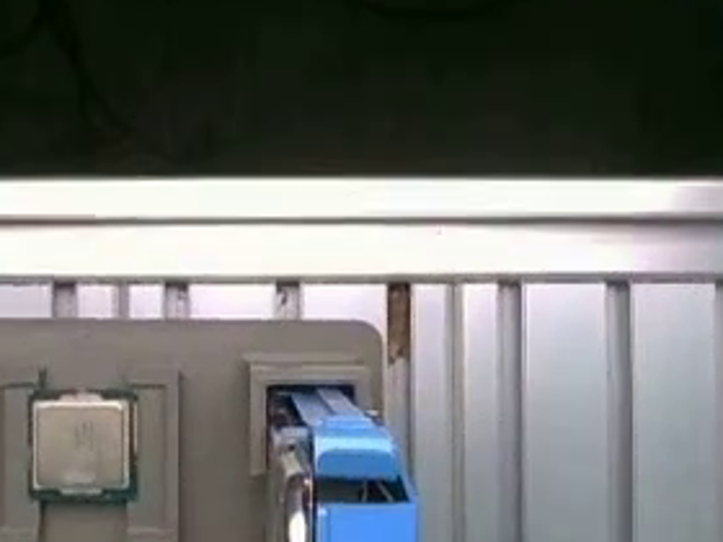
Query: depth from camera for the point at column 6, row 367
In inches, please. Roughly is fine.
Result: Around 13 in.
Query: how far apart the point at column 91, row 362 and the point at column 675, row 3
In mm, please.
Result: approx 1084 mm
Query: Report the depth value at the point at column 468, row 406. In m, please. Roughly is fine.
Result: About 0.37 m from the camera.
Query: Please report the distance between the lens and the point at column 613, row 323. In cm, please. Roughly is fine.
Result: Somewhere near 38 cm.
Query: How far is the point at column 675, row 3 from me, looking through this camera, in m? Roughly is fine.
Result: 1.26 m from the camera.
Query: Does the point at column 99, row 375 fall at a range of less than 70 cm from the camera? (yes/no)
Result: yes
